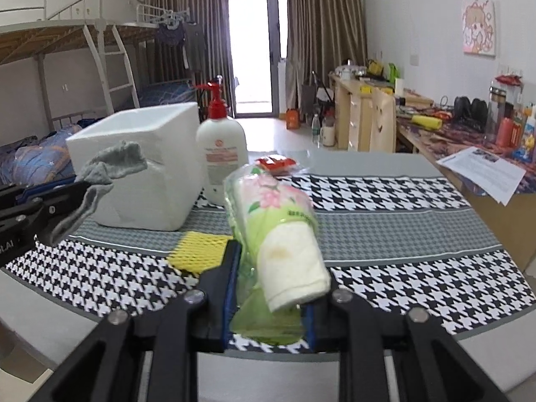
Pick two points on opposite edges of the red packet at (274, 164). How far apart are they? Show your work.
Real size ≈ 8.6 cm
Opposite edges: (255, 163), (294, 166)
Apparent size = √((294 − 255)² + (166 − 163)²) = 39 px
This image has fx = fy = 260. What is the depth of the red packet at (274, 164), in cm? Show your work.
Distance from the camera = focal length × real size / apparent size = 260 × 8.6 / 39 = 57.3 cm
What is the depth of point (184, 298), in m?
0.074
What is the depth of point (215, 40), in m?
3.359
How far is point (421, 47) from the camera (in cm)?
153.9
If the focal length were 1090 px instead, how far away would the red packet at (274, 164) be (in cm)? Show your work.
Distance from the camera = focal length × real size / apparent size = 1090 × 8.6 / 39 = 240.4 cm
